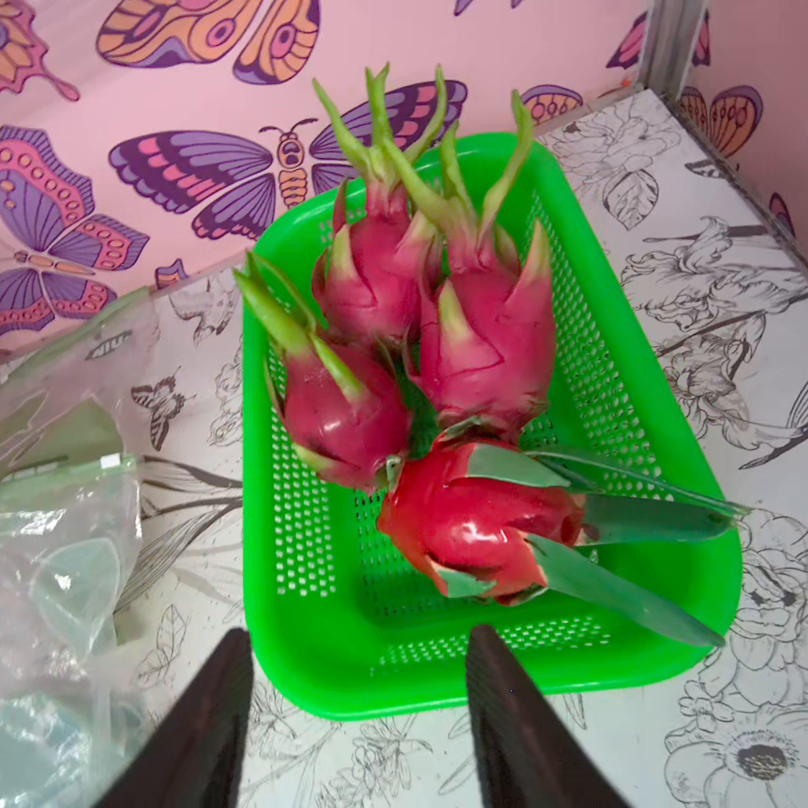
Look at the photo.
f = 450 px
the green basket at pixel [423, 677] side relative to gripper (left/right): right
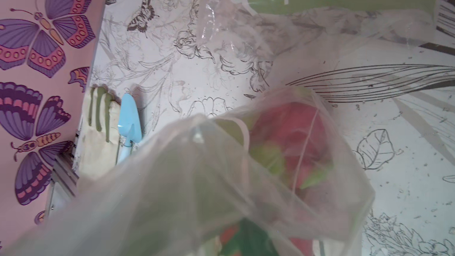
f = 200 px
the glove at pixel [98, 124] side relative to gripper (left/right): left
